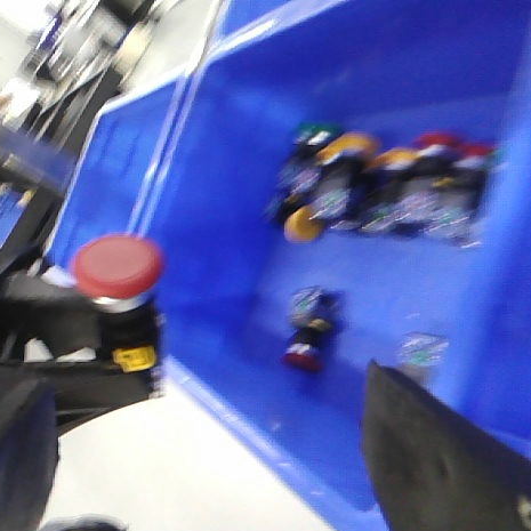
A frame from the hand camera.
how far left or right do the fingers have to go to be in line with the blue crate at (395, 69)
Report lengths in mm. Use a full sentence.

In the left-right direction, the blue crate at (395, 69) is displaced from the claw by 163 mm to the right.

up or down, tool frame, gripper line to the blue crate at (395, 69), how far
Report lengths in mm. Use a full sentence.

Looking through the wrist camera, the vertical separation between the gripper's forward line and the blue crate at (395, 69) is 55 mm up.

How far in front of the tool tip does the blue crate at (395, 69) sit along the tool axis, ignoring sideways offset? Report lengths in mm. Use a full sentence.

Along the tool axis, the blue crate at (395, 69) sits beyond the tool tip by 415 mm.

